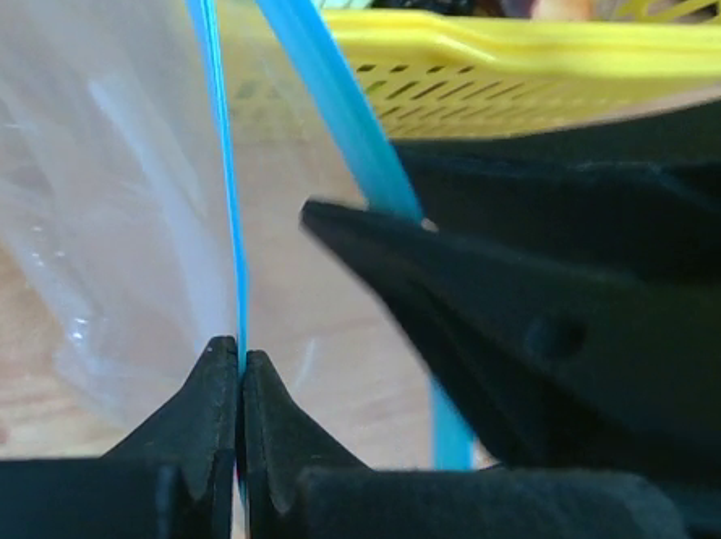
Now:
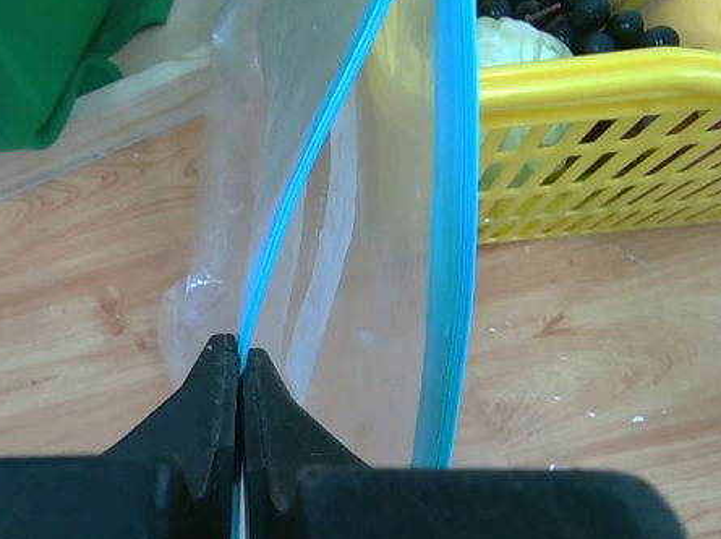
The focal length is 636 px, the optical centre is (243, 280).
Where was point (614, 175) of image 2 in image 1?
[387, 97]
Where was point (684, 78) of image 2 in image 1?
[430, 43]
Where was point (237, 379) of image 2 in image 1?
on the gripper
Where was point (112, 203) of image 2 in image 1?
out of view
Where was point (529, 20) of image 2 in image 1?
out of view
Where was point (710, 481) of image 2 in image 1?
hidden
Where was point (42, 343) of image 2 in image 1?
out of view
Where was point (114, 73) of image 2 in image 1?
out of view
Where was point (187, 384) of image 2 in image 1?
on the gripper
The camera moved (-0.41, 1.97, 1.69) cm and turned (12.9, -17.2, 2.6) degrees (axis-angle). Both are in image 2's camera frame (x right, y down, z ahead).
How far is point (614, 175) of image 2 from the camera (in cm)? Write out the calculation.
Same point in image 1: (387, 97)
Lens distortion: small
With the camera's turn undone = (387, 97) rotated by (-12.9, 17.2, -2.6) degrees = (592, 222)
Disparity in y = 222 − 175 = 47 px
Pixels from centre = 222 − 280 = -58 px
Depth = (focal length × move down − pixels from centre × move ahead) ÷ disparity = (636 × 1.97 − (-58) × 1.69) ÷ 47 = (1252.92 − (-98.02)) ÷ 47 = 1350.94 ÷ 47 = 28.7 cm
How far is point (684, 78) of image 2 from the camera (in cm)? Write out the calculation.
Same point in image 1: (430, 43)
Lens distortion: too large to triangulate
Depth ≈ 17.4 cm
